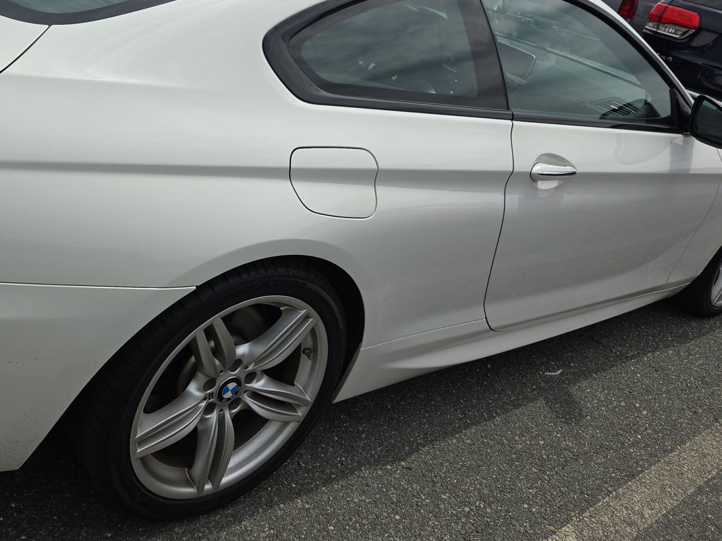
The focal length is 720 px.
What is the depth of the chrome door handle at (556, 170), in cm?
202.6
